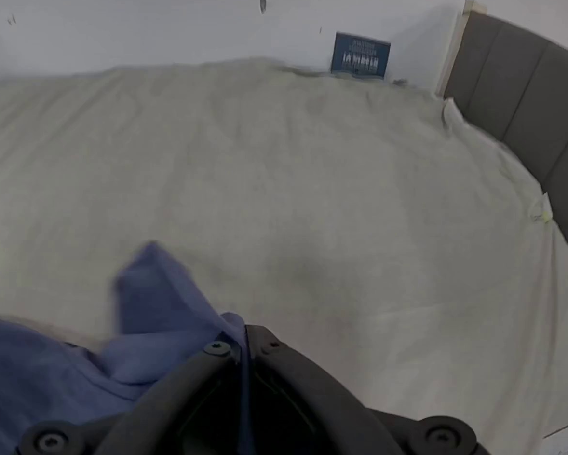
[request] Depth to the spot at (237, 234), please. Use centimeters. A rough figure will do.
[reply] 28 cm
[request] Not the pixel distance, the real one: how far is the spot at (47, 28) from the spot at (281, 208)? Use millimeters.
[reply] 1083 mm
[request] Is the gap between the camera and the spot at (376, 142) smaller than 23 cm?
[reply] no
